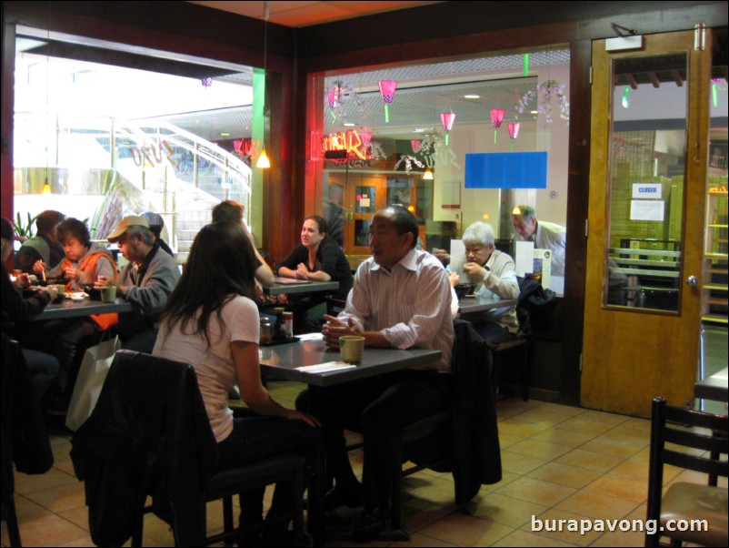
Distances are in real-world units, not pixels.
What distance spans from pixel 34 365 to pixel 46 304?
0.40 meters

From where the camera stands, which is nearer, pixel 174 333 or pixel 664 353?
pixel 174 333

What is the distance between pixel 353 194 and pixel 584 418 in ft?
8.86

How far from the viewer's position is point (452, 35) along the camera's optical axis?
18.1ft

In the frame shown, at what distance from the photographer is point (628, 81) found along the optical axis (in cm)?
489

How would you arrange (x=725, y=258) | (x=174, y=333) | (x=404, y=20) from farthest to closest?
(x=404, y=20)
(x=174, y=333)
(x=725, y=258)

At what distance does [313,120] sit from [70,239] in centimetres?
245

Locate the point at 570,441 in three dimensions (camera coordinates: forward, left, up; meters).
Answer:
(4.43, -1.16, -0.94)

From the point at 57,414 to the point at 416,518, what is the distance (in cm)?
236

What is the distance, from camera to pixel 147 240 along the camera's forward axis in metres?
4.38

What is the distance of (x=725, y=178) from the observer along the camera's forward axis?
6.61 ft

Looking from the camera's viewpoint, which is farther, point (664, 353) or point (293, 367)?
point (664, 353)

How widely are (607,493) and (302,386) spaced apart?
259cm

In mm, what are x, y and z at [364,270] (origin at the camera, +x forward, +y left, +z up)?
(3494, -2, 14)

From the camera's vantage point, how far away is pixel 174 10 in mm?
5676

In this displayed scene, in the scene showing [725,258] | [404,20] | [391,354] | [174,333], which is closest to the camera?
[725,258]

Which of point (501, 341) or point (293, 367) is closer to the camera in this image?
point (293, 367)

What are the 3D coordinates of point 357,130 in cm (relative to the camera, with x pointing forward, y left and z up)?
(652, 6, 118)

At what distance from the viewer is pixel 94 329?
464 centimetres

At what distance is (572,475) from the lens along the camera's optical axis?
383 centimetres

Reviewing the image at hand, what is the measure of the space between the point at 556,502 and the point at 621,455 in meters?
0.88

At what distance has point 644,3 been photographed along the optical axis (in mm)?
4754

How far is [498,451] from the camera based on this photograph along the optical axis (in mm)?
3340
